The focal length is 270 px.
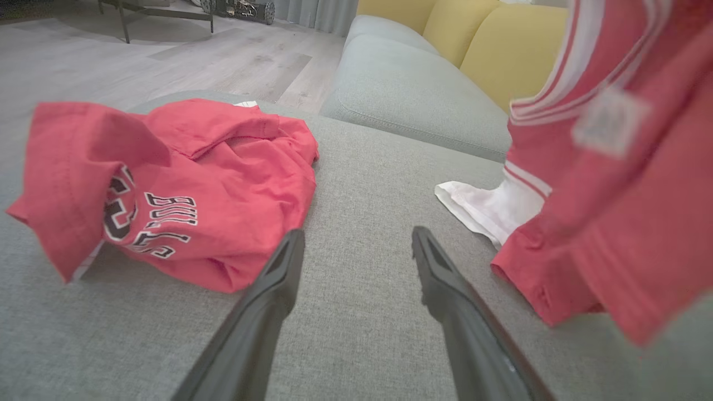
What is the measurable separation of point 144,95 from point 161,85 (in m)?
0.136

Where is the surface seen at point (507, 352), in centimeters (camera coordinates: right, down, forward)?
(3.2, 3.0, 5.7)

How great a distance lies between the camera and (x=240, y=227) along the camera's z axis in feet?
0.538

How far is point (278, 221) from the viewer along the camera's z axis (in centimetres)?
19.7

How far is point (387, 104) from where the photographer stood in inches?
23.61

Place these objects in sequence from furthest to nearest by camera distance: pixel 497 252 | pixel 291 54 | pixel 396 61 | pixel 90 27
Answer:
pixel 291 54
pixel 90 27
pixel 396 61
pixel 497 252

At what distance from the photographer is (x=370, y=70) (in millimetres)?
761

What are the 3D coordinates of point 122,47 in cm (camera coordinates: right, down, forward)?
(-124.4, -88.1, 137.4)

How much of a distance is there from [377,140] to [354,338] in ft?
0.941

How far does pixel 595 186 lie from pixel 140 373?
0.277 meters

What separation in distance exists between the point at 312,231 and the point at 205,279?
0.271 feet

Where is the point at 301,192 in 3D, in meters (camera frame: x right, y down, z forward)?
(-0.044, -0.016, 0.218)

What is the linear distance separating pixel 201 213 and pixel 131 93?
1.292m

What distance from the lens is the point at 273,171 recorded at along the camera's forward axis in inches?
9.32

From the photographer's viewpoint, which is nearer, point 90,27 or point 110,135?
point 110,135

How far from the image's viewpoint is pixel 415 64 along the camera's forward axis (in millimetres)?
949

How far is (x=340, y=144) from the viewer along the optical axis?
0.341 m

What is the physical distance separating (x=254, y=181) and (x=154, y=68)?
1530mm

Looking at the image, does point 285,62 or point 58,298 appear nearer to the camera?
point 58,298

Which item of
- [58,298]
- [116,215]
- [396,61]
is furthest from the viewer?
[396,61]

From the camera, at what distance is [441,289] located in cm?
7.7

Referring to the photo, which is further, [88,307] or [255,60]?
[255,60]

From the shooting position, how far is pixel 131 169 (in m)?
0.151
